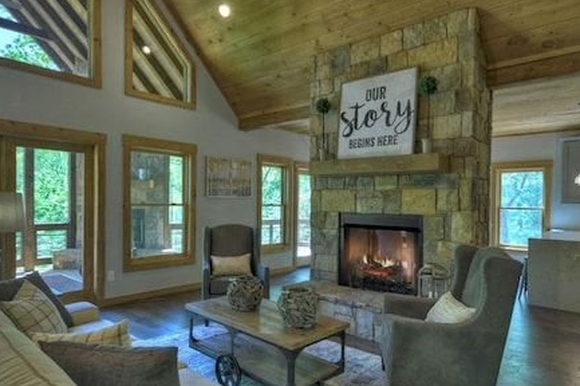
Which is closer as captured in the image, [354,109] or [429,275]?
[429,275]

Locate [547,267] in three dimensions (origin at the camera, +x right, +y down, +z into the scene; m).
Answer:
(3.30, 0.96, 5.02)

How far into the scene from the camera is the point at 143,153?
5306mm

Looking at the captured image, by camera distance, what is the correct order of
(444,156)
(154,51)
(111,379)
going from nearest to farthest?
(111,379) → (444,156) → (154,51)

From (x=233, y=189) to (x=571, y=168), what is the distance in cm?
568

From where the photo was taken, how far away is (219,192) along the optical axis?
20.1 ft

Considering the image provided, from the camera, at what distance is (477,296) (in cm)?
246

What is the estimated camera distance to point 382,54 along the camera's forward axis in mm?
4208

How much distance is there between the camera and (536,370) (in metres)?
3.13

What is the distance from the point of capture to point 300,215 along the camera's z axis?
7830 millimetres

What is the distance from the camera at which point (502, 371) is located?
10.2ft

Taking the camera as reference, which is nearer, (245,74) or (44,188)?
(44,188)

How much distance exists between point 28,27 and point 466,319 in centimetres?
512

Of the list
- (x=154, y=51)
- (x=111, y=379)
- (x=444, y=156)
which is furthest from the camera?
(x=154, y=51)

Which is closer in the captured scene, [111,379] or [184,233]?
[111,379]

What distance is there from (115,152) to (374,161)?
3.22m

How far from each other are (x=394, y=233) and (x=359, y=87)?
1.65 meters

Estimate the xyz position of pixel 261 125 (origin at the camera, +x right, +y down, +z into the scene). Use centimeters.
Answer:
(-45, -106, 616)

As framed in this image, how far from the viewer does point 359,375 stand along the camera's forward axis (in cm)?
295

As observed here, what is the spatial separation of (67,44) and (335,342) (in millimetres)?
4485

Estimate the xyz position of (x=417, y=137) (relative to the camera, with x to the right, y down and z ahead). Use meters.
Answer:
(1.28, -0.55, 3.93)

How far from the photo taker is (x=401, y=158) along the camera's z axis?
12.3 ft

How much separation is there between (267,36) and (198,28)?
117cm
